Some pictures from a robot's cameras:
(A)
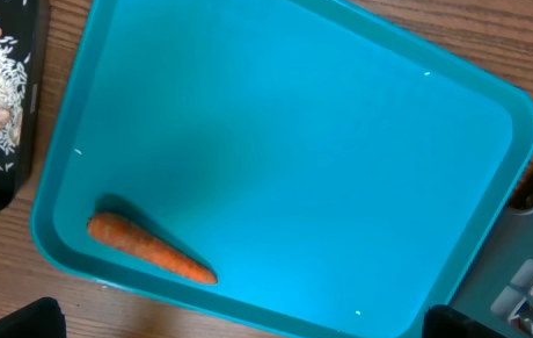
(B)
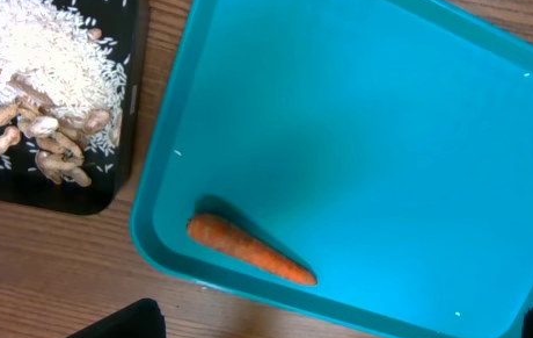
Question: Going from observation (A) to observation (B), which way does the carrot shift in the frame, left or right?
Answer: right

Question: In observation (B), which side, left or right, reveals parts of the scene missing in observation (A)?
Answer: left

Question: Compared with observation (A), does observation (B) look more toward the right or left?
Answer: left

